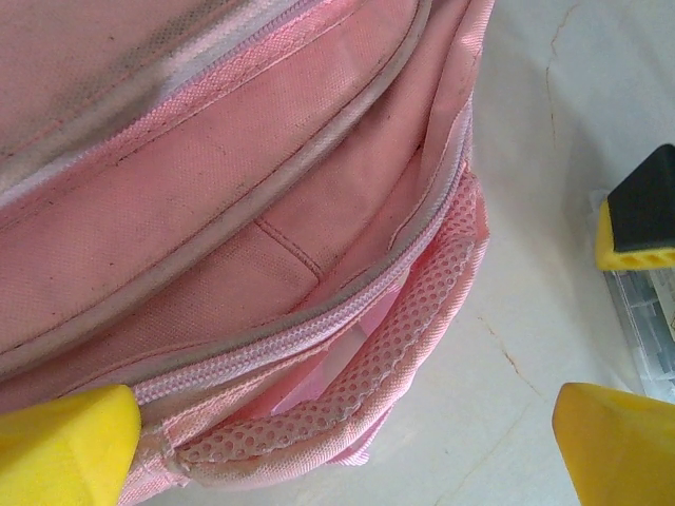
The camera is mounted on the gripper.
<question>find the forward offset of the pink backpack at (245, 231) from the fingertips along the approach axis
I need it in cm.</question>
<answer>4</answer>
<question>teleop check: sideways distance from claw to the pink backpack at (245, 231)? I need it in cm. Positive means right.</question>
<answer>-3</answer>
